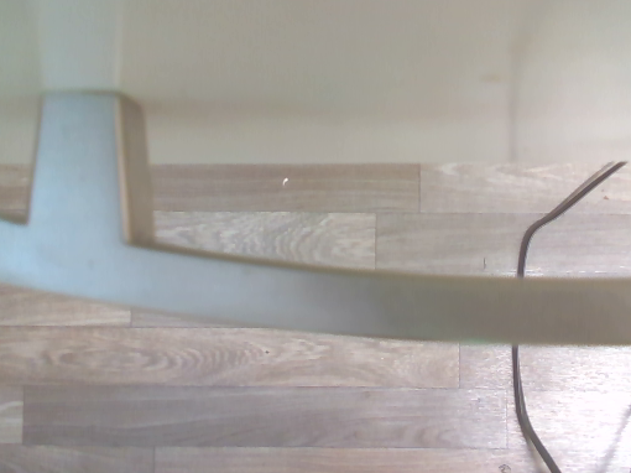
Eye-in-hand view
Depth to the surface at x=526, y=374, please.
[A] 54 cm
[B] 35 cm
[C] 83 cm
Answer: [C] 83 cm
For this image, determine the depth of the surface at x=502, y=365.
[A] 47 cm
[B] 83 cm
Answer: [B] 83 cm
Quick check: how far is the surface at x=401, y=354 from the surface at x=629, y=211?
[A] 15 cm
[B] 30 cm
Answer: [B] 30 cm
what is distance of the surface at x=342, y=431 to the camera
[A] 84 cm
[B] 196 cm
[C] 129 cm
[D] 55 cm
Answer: [A] 84 cm
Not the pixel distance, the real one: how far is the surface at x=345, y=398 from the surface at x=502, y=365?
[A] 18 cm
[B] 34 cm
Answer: [A] 18 cm
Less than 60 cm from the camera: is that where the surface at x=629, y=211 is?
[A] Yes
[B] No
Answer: [B] No
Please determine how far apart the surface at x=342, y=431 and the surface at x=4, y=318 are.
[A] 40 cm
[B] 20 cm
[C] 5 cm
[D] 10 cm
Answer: [A] 40 cm
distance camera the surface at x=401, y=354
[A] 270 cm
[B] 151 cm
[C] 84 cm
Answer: [C] 84 cm
